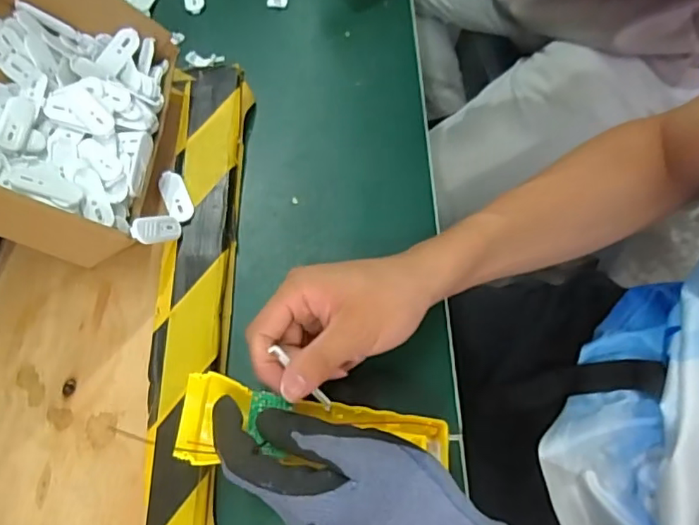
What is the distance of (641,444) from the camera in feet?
1.35

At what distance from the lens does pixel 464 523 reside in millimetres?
284

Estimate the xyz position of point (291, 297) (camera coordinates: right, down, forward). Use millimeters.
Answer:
(-36, 21, 324)

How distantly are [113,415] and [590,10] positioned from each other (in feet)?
2.21

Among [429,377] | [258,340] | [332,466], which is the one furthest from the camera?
[429,377]

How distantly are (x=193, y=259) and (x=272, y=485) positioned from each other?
19.1 cm

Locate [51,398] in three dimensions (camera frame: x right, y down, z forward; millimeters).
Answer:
(-208, 95, 352)

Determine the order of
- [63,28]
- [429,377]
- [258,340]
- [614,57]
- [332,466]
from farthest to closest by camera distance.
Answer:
[614,57] > [63,28] > [429,377] > [258,340] > [332,466]

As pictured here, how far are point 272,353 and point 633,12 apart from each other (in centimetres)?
59.2

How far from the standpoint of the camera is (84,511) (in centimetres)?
31.8

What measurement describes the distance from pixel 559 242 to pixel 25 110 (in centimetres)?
40.2

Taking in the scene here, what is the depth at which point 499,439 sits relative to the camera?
0.50 meters

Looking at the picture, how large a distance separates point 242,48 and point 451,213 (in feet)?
1.08

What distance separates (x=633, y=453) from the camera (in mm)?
416

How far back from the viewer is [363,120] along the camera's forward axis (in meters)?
0.50

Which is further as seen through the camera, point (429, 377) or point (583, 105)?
point (583, 105)

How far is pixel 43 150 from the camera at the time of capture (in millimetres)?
379

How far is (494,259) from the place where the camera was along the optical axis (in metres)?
0.38

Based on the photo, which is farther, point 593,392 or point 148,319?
point 593,392

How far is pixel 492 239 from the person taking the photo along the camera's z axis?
0.38 meters

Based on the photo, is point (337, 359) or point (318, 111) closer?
point (337, 359)

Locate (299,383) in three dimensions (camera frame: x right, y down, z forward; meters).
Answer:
(-0.029, 0.067, 0.299)

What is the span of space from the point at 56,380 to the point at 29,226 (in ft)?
0.36
